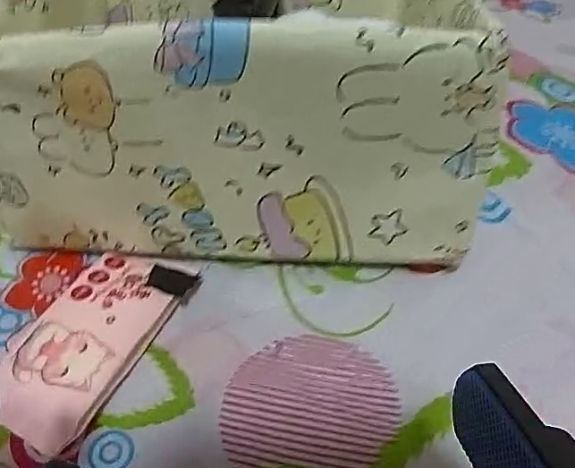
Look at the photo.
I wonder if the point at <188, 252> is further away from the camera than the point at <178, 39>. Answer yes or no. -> yes
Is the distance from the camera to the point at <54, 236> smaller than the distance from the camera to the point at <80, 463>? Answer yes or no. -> no
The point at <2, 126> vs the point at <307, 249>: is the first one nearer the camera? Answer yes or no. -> yes
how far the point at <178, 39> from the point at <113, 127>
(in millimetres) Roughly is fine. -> 38
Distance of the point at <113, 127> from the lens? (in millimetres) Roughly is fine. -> 169
